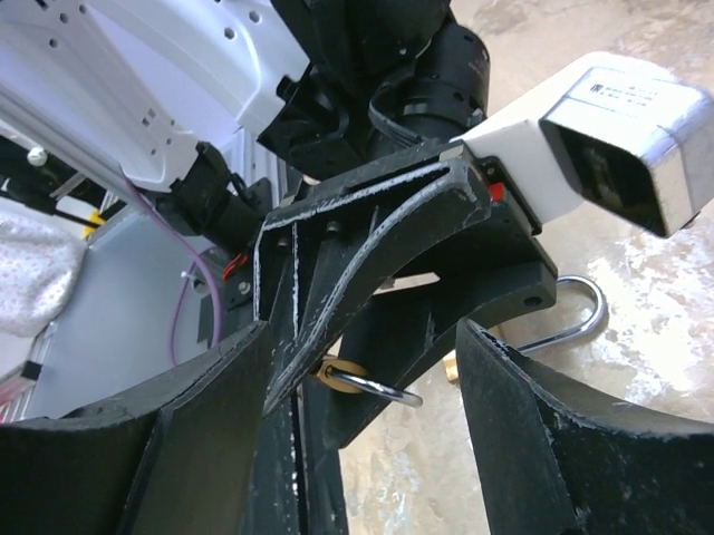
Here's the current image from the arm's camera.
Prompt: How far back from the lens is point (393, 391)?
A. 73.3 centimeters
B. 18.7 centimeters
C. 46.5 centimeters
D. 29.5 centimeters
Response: B.

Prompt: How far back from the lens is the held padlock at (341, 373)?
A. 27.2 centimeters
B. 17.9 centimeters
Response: B.

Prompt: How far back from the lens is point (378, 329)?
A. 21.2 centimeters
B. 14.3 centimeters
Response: A.

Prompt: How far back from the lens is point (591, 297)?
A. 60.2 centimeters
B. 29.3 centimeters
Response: B.

